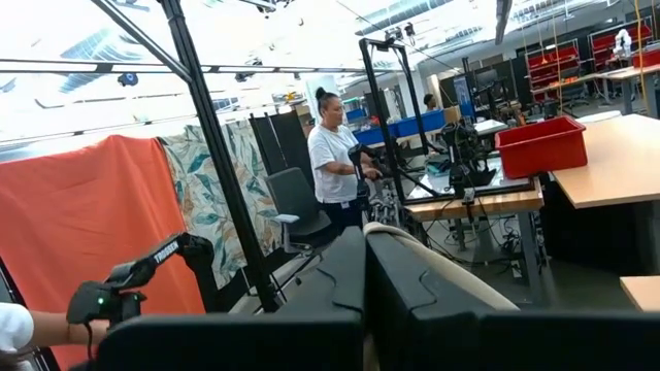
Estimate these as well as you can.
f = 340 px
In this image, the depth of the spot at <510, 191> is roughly 1.79 m.
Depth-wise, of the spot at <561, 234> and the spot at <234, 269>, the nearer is the spot at <561, 234>.
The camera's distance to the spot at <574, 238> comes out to 2.11 m.
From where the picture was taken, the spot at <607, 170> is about 1.58 m away.
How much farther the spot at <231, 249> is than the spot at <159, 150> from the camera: 0.53 m.
